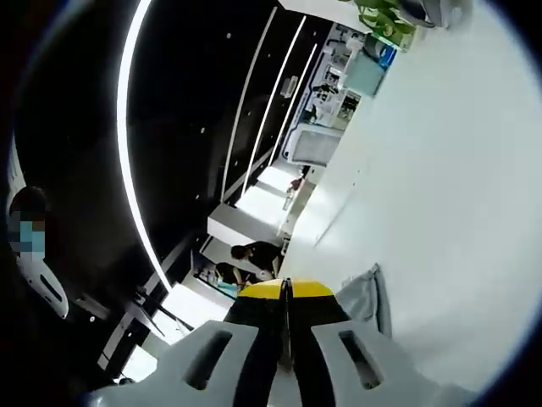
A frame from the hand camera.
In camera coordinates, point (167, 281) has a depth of 123.9 in.
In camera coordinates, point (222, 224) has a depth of 171.8 in.
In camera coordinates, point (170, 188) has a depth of 104.7 in.
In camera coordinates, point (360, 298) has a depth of 6.7 in.
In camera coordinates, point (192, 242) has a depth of 164.0 in.
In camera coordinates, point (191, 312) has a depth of 126.6 in.
